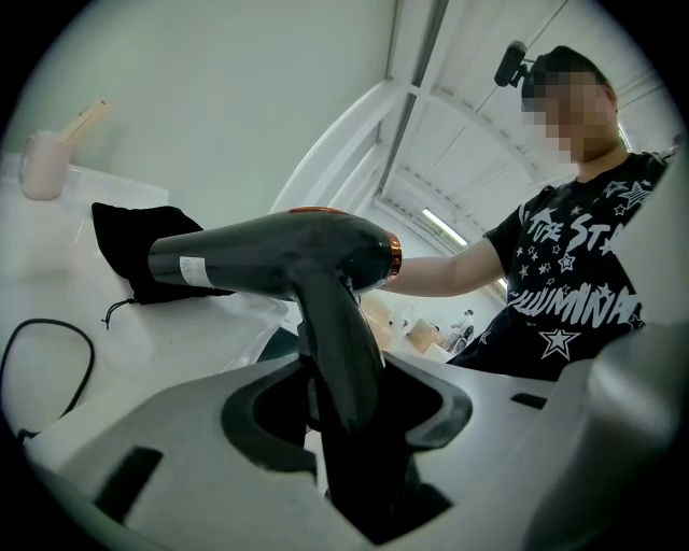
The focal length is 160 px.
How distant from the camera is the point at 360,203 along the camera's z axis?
117.83 inches

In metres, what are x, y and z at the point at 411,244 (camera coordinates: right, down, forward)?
(1.946, -0.868, 4.426)

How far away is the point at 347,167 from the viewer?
1.774 m

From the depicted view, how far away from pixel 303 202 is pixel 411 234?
402.5cm

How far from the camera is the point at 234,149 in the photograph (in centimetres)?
53.4

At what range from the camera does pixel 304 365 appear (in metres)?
0.087

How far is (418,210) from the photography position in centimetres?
376.9

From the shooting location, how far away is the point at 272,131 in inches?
25.68

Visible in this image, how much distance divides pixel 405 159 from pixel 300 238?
10.769ft

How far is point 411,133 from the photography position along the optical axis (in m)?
1.622

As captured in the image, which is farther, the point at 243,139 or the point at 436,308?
the point at 436,308

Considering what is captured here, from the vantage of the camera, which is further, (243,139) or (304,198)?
(304,198)

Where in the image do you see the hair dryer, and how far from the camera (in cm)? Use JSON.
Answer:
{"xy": [279, 253], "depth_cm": 10.8}

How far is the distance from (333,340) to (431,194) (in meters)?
3.488

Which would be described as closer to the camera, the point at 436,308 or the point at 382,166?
the point at 382,166

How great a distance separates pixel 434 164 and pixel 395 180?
110.6 cm

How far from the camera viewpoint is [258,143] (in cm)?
63.5

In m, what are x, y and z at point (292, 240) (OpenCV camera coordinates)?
(-0.036, -0.024, 0.109)
